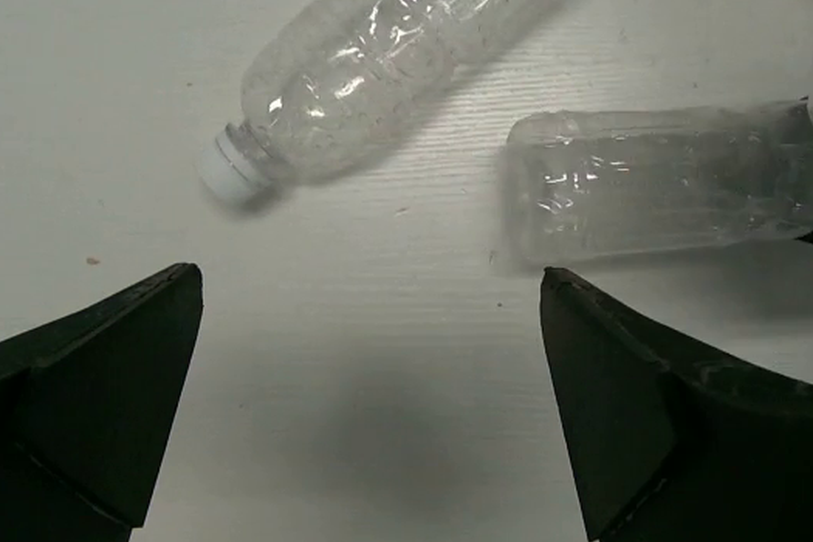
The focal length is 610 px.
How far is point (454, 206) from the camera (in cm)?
29.4
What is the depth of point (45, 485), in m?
0.09
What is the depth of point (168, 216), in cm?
30.3
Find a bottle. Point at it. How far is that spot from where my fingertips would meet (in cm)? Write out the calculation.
Where the fingertips would meet: at (367, 280), depth ≈ 14.9 cm
Bottle: at (598, 183), depth ≈ 29.0 cm
Forward = object depth − fingertip depth = 29.0 − 14.9 = 14.1 cm
Right of the fingertips ≈ 10.5 cm
Down from the fingertips ≈ -3.0 cm
Straight-line distance = √(forward² + right² + down²) = √(14.1² + 10.5² + (-3.0)²) = 17.8 cm
